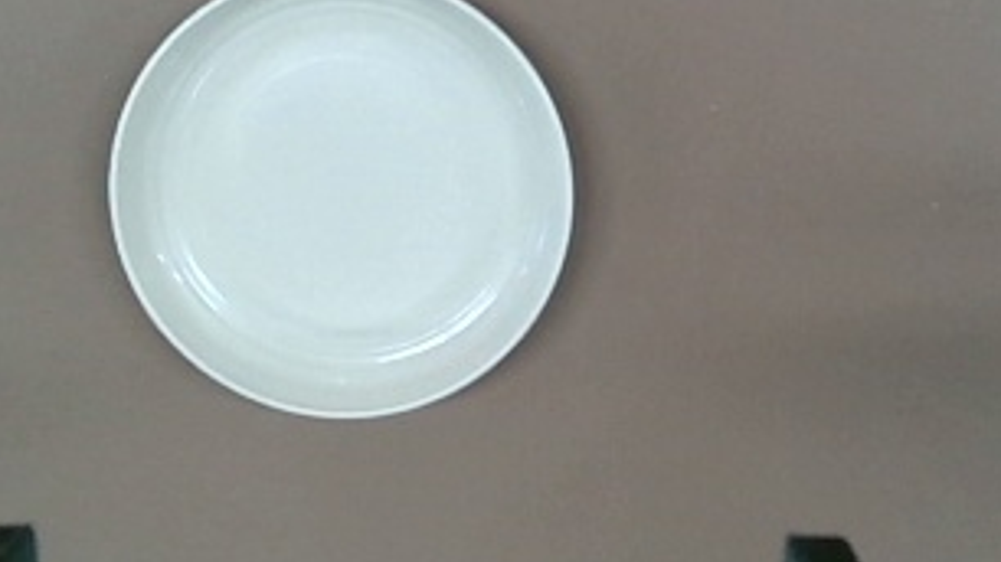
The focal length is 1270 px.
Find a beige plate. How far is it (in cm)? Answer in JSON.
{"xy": [341, 187], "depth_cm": 56.0}
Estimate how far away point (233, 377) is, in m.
0.560
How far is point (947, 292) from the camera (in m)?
0.564
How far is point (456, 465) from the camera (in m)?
0.583
